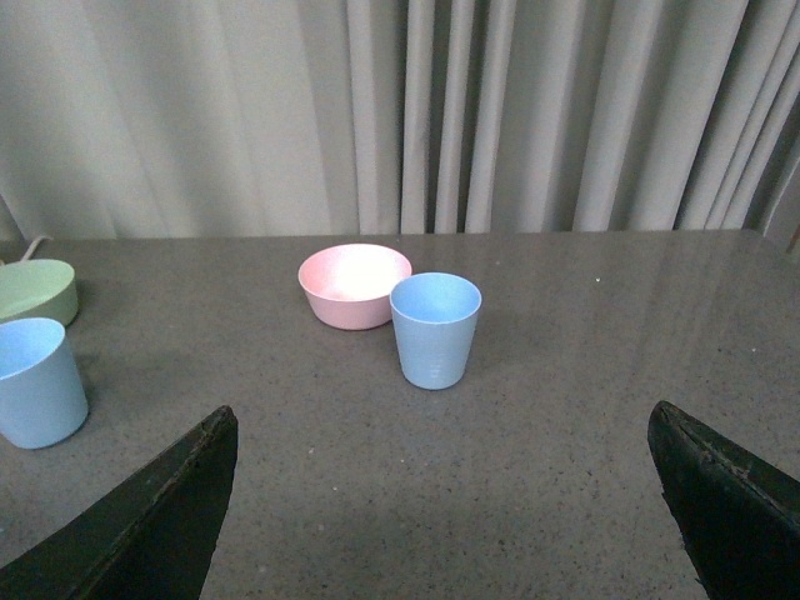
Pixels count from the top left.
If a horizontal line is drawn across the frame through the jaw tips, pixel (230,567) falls below it.
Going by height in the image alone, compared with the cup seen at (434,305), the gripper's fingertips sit lower.
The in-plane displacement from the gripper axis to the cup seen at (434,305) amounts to 0.9 inches right and 6.2 inches down.
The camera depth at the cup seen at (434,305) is 17.9 inches.
